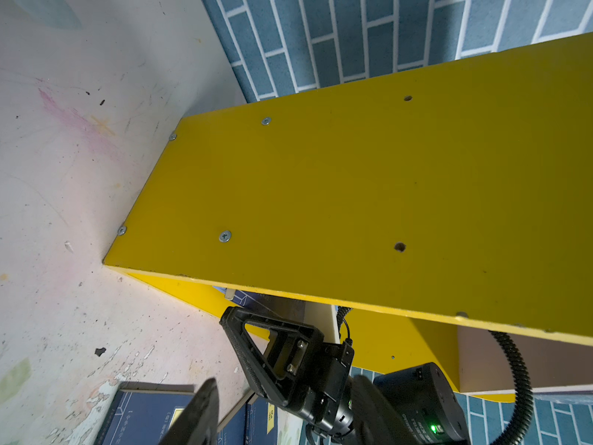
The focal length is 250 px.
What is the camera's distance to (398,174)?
18.5cm

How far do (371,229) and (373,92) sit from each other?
135mm

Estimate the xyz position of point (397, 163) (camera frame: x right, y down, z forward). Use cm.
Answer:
(7.3, -3.9, 19.0)

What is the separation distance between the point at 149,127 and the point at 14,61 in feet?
0.369

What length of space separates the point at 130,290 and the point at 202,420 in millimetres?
257

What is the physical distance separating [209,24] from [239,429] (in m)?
0.638

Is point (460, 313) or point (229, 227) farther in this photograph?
point (229, 227)

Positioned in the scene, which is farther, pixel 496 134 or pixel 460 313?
pixel 496 134

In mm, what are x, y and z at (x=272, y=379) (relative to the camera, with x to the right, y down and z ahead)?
(-18, 110, 178)

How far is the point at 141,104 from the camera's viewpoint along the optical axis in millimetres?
284

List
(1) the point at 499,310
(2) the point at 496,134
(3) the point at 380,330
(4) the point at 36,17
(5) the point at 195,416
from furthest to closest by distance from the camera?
1. (3) the point at 380,330
2. (4) the point at 36,17
3. (2) the point at 496,134
4. (1) the point at 499,310
5. (5) the point at 195,416

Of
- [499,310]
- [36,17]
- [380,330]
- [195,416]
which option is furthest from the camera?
[380,330]

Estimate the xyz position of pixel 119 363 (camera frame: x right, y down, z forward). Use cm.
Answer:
(-19.3, 14.3, 25.2)

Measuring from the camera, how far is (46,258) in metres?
0.200

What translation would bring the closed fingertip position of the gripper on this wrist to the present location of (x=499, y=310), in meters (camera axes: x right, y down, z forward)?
(0.106, -0.017, 0.037)

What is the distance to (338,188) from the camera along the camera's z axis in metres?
0.195

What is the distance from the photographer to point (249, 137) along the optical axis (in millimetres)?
264

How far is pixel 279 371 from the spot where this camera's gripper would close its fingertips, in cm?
10.8

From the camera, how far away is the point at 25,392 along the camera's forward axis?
0.182 metres

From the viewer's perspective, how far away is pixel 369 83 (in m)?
0.247

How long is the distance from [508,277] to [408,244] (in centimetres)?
4.9

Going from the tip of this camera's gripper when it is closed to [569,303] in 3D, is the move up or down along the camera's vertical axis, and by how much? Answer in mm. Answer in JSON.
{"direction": "up", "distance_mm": 23}

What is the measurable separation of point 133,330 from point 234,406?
28.1 centimetres

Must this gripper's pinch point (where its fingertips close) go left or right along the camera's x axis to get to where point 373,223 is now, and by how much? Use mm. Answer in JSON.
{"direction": "right", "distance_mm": 57}

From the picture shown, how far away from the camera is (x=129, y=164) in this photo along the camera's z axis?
10.62 inches

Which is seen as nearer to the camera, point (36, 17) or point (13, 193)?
point (13, 193)

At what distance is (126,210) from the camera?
0.265 meters
